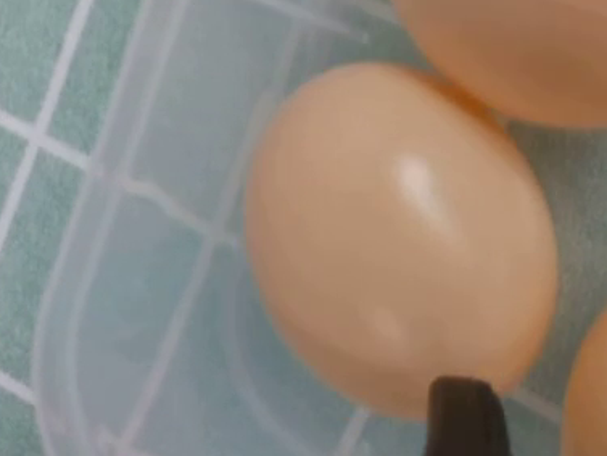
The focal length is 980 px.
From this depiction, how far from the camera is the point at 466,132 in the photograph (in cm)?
13.2

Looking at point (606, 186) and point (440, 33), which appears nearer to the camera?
point (440, 33)

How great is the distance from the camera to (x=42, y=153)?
0.195m

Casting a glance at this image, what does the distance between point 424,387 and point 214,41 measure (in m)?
0.079

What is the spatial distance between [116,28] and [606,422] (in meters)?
0.116

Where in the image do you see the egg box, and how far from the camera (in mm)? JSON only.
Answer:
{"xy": [115, 381], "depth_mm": 194}

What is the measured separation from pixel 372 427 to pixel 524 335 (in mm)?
49

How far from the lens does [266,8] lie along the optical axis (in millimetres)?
173

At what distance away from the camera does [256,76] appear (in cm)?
17.5

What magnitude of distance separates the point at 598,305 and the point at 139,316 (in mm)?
86

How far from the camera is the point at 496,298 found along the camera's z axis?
0.418ft

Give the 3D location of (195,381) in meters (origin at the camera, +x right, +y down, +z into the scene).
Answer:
(-0.020, 0.029, 0.186)

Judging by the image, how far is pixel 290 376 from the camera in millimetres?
177

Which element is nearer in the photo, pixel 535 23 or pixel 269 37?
pixel 535 23

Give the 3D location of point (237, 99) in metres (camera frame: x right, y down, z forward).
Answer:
(-0.012, -0.023, 0.176)

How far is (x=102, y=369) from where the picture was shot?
0.639ft

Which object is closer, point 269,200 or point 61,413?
point 269,200

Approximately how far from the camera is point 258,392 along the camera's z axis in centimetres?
18.0
